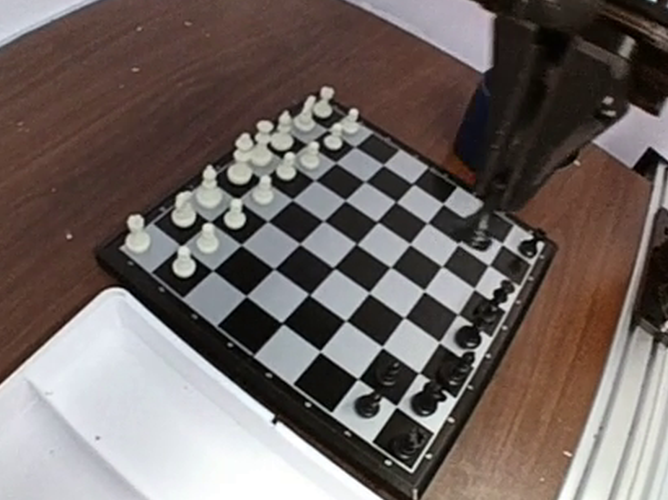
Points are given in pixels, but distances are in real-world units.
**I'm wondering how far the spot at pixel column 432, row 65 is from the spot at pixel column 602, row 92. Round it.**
It comes to 50 cm.

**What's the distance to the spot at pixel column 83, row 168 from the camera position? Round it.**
Maybe 44 cm.

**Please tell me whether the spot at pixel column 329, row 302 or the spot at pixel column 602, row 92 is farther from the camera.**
I'd go with the spot at pixel column 329, row 302.

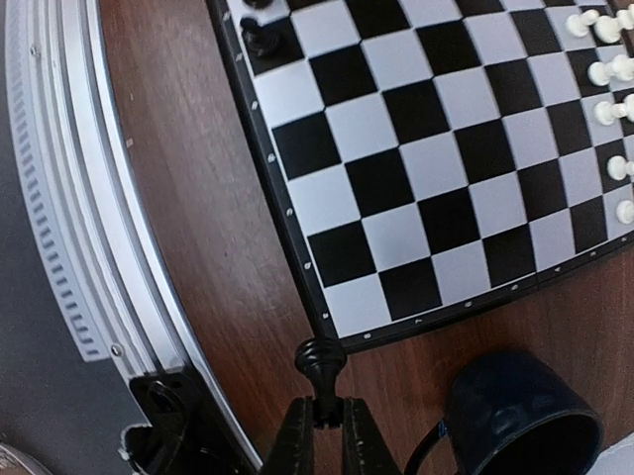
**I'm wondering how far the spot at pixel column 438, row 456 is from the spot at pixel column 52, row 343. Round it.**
It comes to 36 cm.

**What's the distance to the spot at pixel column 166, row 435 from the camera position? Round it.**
Maybe 24 cm.

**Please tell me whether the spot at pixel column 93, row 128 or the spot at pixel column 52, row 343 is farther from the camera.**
I'd go with the spot at pixel column 52, row 343.

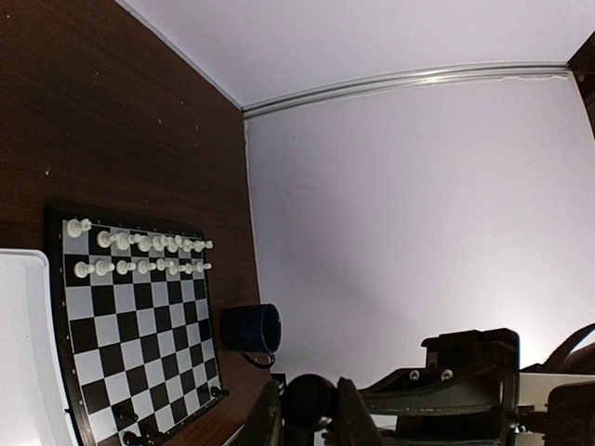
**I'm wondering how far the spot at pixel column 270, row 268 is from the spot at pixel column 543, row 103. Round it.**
It comes to 87 cm.

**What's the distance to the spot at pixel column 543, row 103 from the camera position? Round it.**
Maybe 63 cm.

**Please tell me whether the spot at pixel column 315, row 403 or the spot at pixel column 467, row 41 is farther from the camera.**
I'd go with the spot at pixel column 467, row 41.

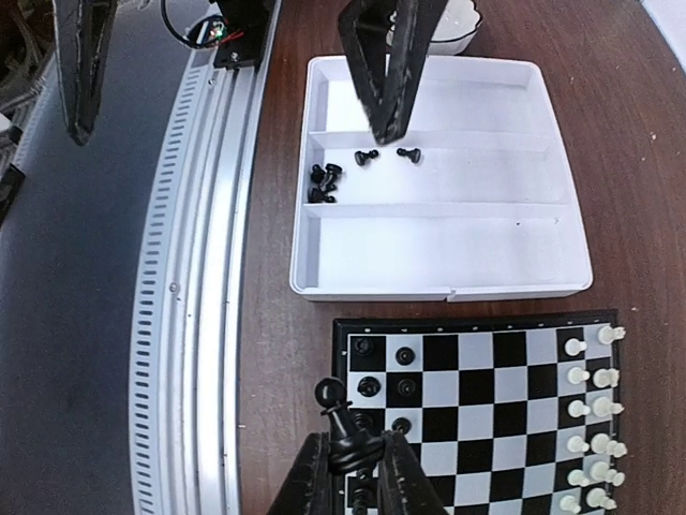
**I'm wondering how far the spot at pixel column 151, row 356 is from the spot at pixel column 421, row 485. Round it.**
It comes to 35 cm.

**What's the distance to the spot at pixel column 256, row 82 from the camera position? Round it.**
Maybe 42 cm.

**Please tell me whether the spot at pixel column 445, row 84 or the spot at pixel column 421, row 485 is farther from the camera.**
I'd go with the spot at pixel column 445, row 84.

